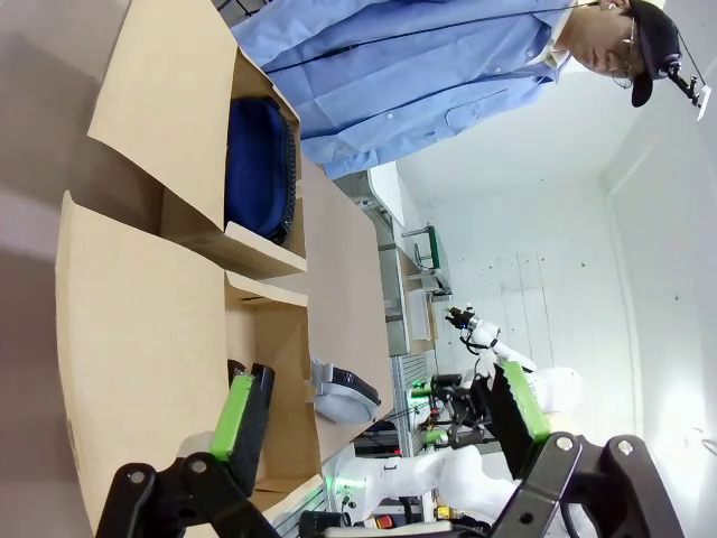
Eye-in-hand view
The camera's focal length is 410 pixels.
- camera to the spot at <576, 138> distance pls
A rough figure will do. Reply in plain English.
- It's roughly 113 in from the lens.
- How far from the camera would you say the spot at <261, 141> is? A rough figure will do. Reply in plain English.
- That's 20 in.
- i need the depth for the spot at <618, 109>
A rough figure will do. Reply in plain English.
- About 98 in.
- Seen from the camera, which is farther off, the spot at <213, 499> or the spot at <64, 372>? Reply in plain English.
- The spot at <64, 372> is further away.
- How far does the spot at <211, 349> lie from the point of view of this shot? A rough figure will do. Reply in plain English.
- The spot at <211, 349> sits about 12 in away.
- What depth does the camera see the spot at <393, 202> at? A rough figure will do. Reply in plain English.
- I'd say 71 in.
